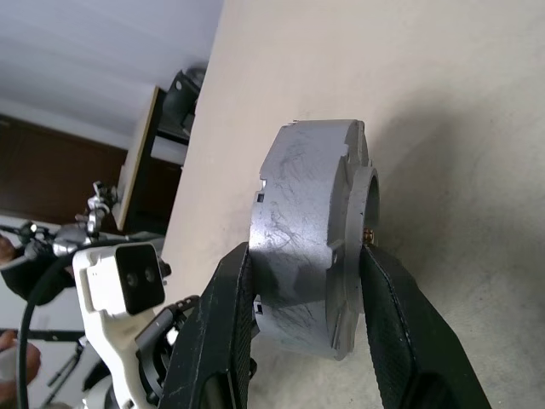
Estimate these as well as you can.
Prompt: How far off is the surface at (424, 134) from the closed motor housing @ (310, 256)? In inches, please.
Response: about 4.2in

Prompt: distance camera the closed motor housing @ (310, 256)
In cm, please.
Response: about 8.8cm

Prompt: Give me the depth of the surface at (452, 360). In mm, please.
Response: about 62mm

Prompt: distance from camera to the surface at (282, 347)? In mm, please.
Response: about 101mm

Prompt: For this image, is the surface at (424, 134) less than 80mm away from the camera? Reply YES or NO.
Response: NO

